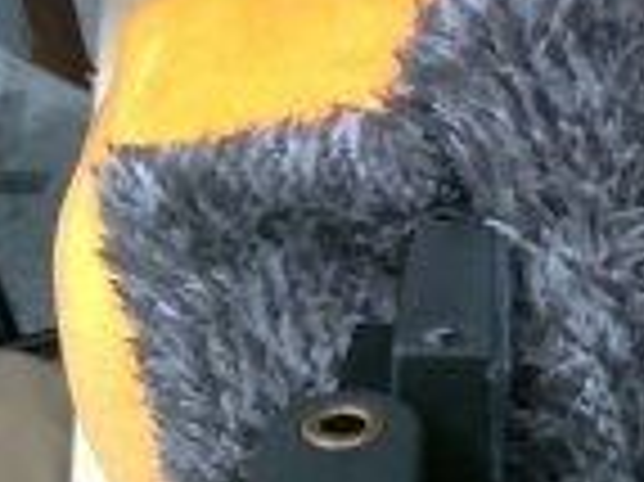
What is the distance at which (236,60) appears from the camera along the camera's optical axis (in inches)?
5.52

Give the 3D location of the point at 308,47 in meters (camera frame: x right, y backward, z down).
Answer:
(-0.001, -0.135, -0.027)

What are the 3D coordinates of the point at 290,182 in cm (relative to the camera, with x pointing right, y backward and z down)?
(-0.2, -8.8, -0.5)

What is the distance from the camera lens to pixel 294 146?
0.089 meters

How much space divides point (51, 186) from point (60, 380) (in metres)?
1.123

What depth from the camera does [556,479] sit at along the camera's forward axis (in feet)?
0.271

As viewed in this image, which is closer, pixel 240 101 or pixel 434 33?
pixel 434 33

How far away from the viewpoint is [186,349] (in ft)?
0.309

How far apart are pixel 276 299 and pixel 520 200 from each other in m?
0.024

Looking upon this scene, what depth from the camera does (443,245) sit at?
8.3 cm

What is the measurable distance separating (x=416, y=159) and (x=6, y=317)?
496mm

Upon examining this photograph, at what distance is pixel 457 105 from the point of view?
0.273 ft

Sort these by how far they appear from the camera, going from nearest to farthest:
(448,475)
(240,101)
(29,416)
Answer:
(448,475)
(240,101)
(29,416)

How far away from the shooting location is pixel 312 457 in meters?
0.066

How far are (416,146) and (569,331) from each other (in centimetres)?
2.1

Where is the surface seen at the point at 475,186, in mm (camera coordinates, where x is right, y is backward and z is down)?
(14, -85, -5)

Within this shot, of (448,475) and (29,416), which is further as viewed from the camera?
(29,416)

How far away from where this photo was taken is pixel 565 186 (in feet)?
0.267

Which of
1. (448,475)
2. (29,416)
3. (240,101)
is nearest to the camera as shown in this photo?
(448,475)

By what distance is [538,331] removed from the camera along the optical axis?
8.3 cm

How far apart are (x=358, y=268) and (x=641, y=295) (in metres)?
0.025
